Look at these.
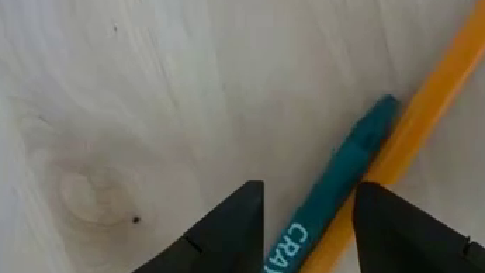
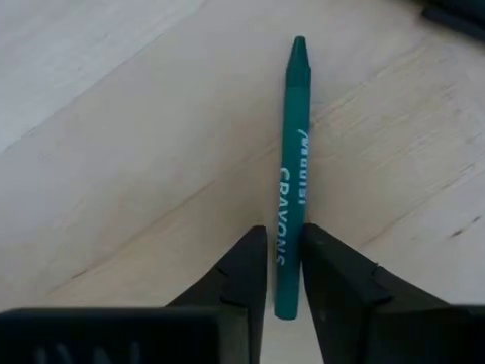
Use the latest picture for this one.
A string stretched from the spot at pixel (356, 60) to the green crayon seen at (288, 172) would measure 0.037 m.
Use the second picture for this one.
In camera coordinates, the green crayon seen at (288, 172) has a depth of 0.093 m.
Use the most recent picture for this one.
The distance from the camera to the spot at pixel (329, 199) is 0.098 m.
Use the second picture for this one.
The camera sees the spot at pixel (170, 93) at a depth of 0.096 m.
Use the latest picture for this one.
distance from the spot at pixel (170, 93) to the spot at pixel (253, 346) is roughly 0.071 m
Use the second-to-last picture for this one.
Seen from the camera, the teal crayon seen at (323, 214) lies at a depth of 0.111 m.
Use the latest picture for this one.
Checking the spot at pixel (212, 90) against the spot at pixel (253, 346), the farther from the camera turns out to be the spot at pixel (212, 90).
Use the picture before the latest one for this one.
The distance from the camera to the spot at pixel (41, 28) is 0.123 m.
